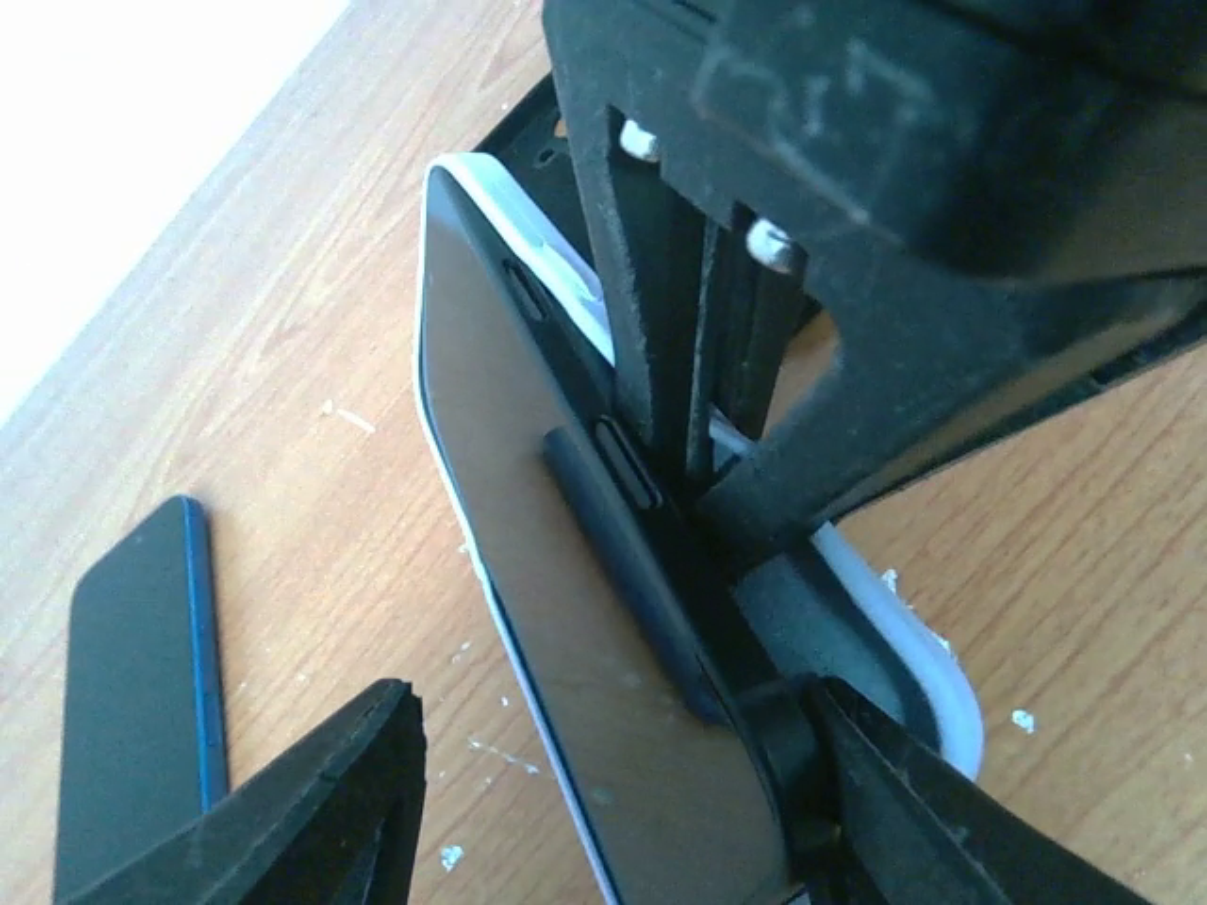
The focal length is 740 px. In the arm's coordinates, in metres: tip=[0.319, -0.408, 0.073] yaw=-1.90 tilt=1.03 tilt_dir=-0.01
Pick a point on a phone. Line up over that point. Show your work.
Phone: at (144, 749)
Going straight down, the gripper lands at: (634, 733)
Error right in the picture ≈ -0.194 m
Error up in the picture ≈ 0.016 m (as if seen from straight overhead; perspective puts the point's pixel below the landing spot)
Picture right, in the arm's axes = (cos(yaw), sin(yaw)) = (cos(-1.90), sin(-1.90)) = (-0.323, -0.946)
Picture up, in the arm's axes = (-sin(yaw), cos(yaw)) = (0.946, -0.323)
Move = error right · picture right + error up · picture up = -0.194 · (-0.323, -0.946) + 0.016 · (0.946, -0.323) = (0.078, 0.178) m
New position = tip + move = (0.319, -0.408) + (0.078, 0.178) = (0.397, -0.230) m
Distance to move = √(0.078² + 0.178²) = 0.194 m
Lined up to begin with (within 0.02 m)? 0.194 ≥ 0.02, so no
